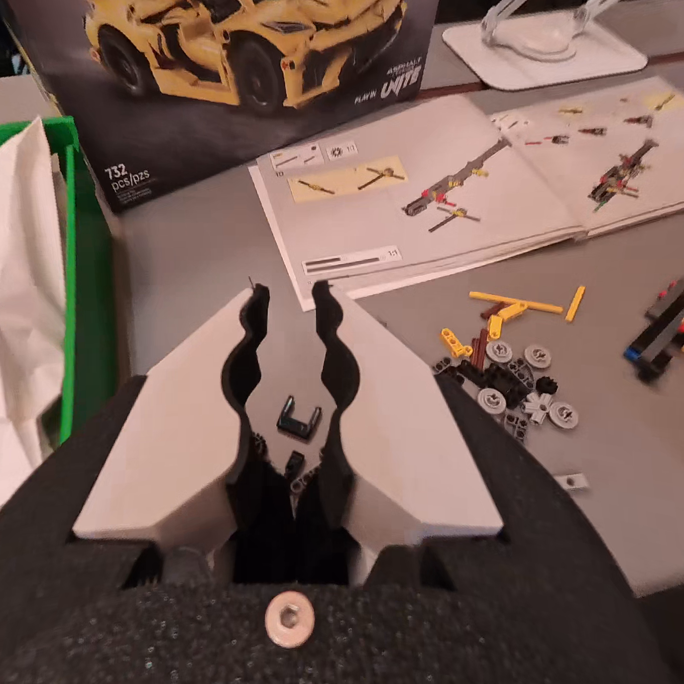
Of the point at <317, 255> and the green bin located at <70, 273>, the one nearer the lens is the green bin located at <70, 273>.
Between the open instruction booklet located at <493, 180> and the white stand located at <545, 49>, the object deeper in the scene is the white stand.
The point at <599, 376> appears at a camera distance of 0.319 m.
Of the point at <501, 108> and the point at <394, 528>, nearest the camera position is the point at <394, 528>.
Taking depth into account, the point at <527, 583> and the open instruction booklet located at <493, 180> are 0.409 m apart.
